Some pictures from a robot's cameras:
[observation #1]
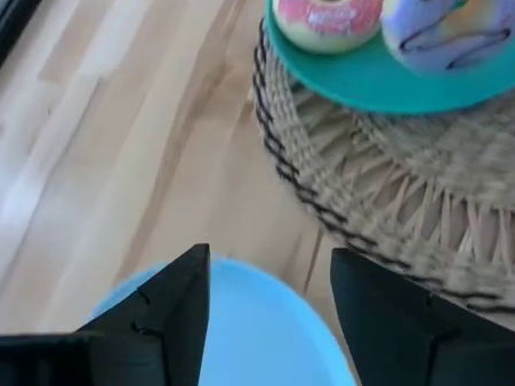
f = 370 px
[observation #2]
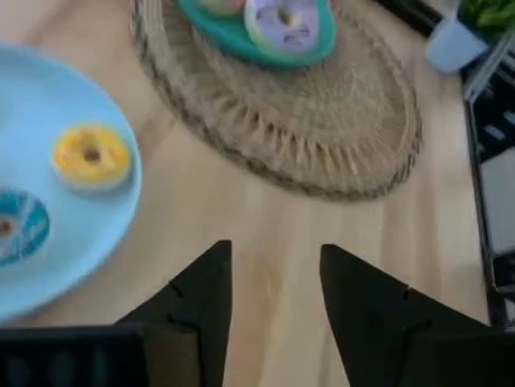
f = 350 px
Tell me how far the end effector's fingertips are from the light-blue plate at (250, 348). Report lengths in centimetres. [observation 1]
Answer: 14.4
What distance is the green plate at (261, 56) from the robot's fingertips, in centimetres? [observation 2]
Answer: 30.8
